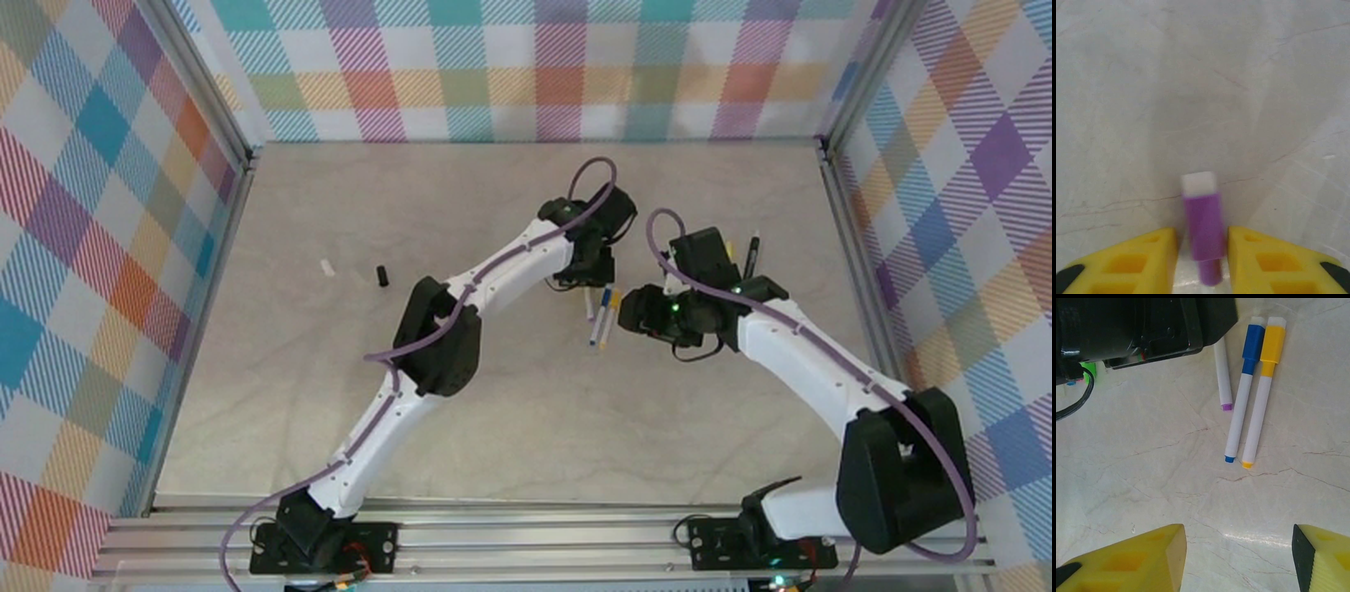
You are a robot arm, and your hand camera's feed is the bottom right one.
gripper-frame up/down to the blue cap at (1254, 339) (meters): 0.064 up
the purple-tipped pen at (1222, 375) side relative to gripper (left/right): left
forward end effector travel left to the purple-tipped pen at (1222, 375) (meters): 0.134
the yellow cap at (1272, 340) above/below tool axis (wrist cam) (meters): 0.064 up
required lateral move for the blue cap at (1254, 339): right
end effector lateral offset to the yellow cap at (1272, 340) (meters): 0.025 right
